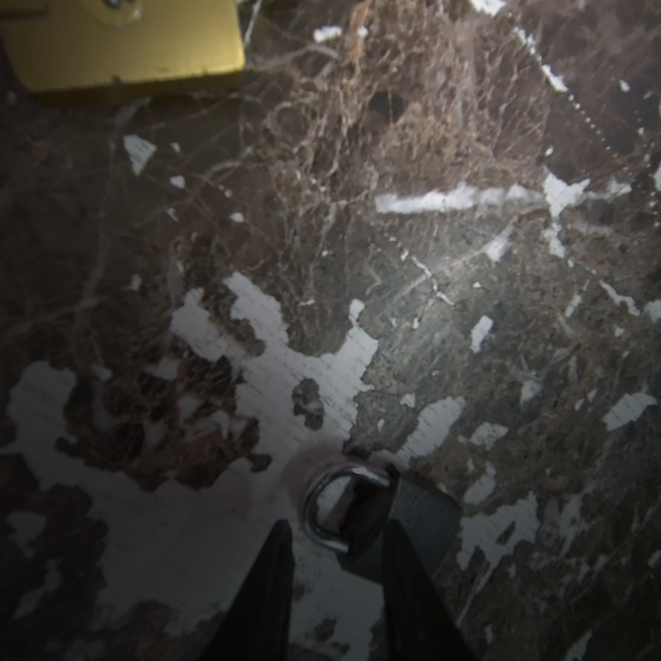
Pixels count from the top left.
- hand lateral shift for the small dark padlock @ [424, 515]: 0.03 m to the right
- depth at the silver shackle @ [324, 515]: 0.11 m
